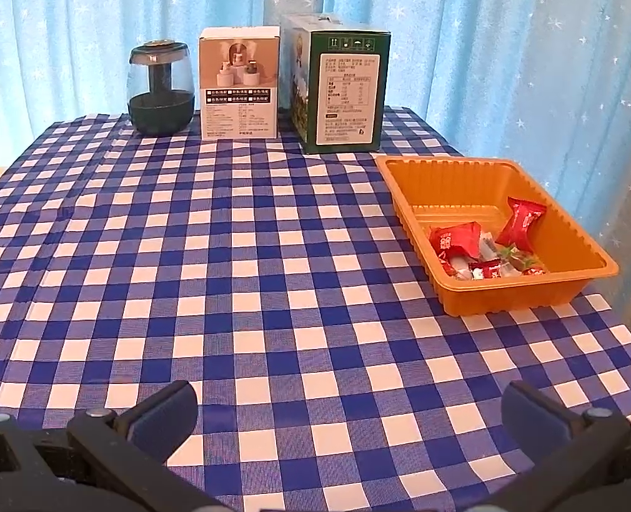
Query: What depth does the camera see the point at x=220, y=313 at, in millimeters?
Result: 440 mm
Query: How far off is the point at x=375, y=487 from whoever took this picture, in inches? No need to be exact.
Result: 12 in
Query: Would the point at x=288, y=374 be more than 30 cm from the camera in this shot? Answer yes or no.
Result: Yes
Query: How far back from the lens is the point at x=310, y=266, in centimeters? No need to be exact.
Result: 51 cm
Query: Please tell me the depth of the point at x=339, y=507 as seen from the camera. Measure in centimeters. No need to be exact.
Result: 28 cm
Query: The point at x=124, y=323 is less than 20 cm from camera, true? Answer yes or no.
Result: No
